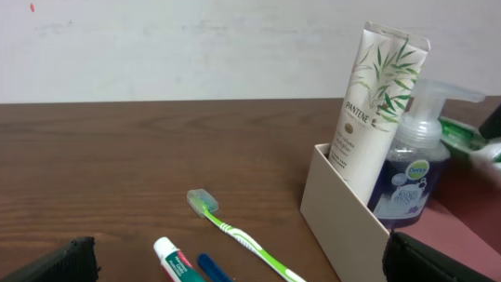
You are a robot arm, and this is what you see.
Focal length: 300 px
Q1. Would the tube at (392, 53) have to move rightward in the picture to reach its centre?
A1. No

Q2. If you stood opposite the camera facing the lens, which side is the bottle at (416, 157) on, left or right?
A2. Left

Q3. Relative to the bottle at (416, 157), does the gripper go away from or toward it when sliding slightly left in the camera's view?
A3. Away from

